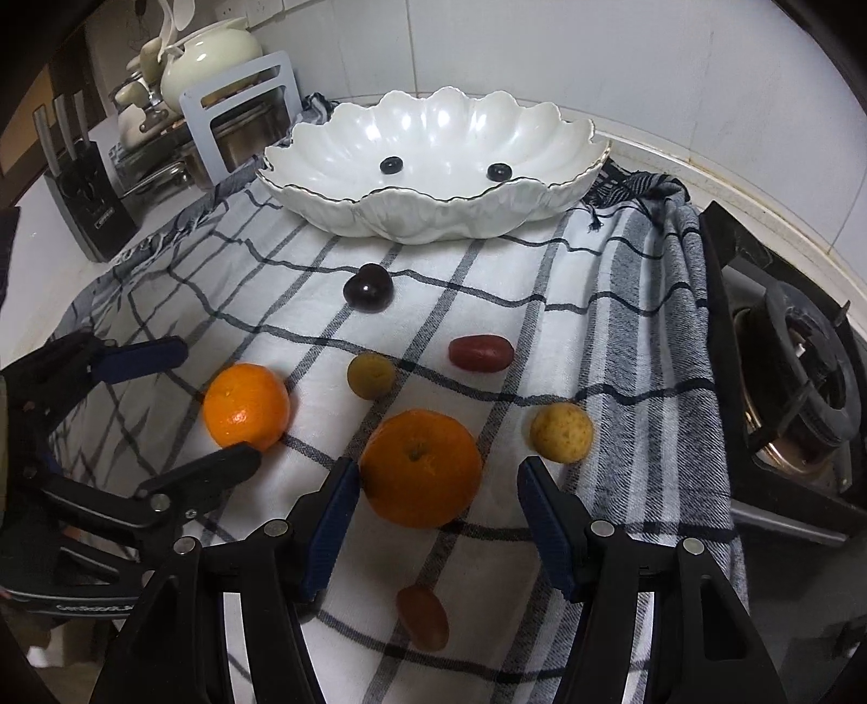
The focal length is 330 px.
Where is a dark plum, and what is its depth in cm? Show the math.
Position in the image: (367, 287)
Endpoints: (353, 308), (388, 272)
Size in the image = sqrt((388 - 353)^2 + (308 - 272)^2) = 50 px
True size: about 2.8 cm
Depth = focal length * true size / size in the image = 330 * 2.8 / 50 = 18.5 cm
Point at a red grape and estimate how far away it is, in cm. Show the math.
Position in the image: (480, 352)
Endpoints: (447, 353), (514, 353)
Size in the image = 514 - 447 = 67 px
True size: about 3.3 cm
Depth = focal length * true size / size in the image = 330 * 3.3 / 67 = 16.3 cm
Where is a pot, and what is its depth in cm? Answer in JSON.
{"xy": [239, 125], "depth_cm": 28.9}
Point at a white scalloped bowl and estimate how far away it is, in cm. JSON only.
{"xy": [564, 141], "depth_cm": 24.0}
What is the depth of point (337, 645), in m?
0.102
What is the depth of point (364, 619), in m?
0.109
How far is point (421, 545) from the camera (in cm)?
12.6
